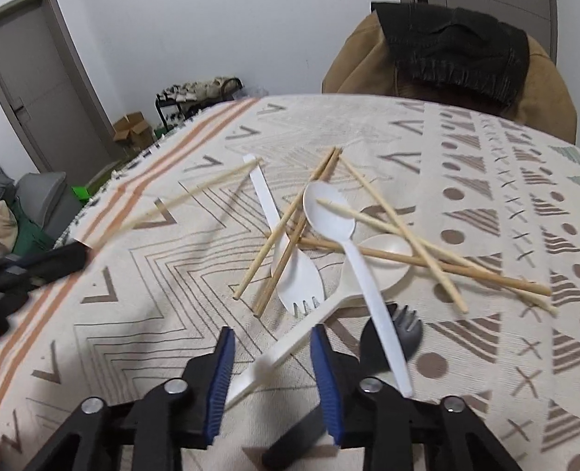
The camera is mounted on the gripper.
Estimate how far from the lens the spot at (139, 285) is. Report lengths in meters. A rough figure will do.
0.19 m.
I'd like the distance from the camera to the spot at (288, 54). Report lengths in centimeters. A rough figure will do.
144 cm.
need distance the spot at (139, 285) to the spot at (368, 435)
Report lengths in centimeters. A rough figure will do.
19 cm.
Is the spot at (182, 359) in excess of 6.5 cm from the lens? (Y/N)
Y.
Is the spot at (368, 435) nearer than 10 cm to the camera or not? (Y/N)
Y.
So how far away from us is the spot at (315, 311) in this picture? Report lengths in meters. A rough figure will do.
0.15 m.
